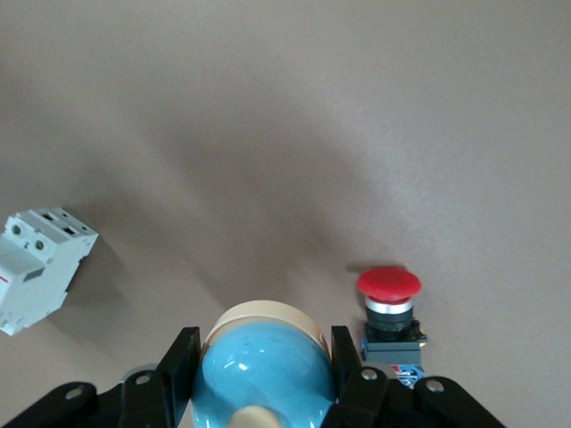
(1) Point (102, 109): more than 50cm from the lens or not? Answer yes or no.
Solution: No
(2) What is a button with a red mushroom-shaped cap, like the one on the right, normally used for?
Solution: It is normally pressed to stop a machine quickly in an emergency.
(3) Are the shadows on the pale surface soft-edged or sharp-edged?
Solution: Mostly soft-edged
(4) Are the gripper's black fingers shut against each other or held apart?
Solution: The fingers are held apart, with a rounded blue object between them.
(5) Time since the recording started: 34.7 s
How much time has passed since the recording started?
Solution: 34.7 s
